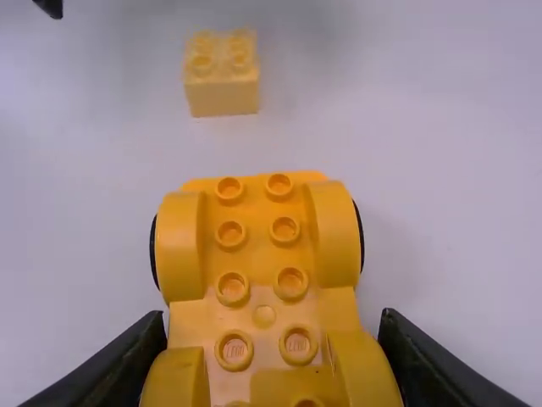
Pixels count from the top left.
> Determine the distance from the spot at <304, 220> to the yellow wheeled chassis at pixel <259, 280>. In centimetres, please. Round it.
2 centimetres
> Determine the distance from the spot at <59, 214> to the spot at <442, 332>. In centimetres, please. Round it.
14 centimetres
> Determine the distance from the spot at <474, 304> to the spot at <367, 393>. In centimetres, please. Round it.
7 centimetres
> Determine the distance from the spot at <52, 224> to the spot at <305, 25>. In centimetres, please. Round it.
17 centimetres
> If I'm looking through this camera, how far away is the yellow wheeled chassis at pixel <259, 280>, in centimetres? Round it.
9 centimetres
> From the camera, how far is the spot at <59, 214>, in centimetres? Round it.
13 centimetres
